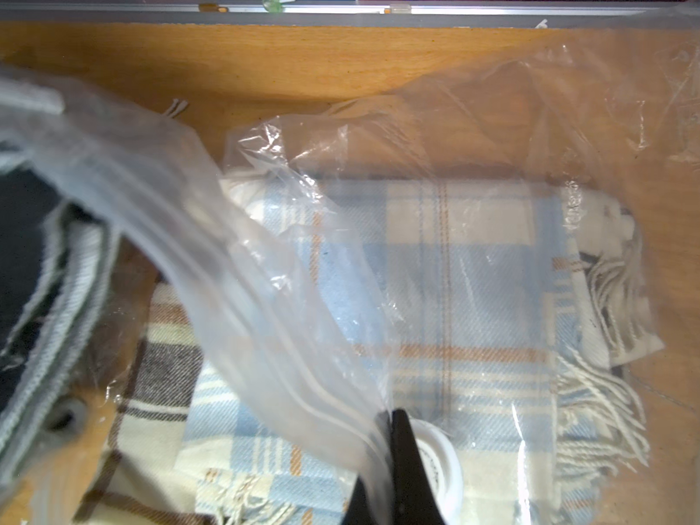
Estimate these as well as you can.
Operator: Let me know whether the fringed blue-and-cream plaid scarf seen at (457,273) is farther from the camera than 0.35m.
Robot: No.
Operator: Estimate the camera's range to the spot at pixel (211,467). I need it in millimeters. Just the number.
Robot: 198
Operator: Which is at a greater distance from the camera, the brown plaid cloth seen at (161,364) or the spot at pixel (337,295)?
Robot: brown plaid cloth seen at (161,364)
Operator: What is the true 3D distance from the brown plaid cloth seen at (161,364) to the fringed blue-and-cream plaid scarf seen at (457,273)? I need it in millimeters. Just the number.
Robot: 227
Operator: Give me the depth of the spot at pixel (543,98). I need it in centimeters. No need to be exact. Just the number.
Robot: 28
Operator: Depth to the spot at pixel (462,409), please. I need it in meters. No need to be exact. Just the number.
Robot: 0.18
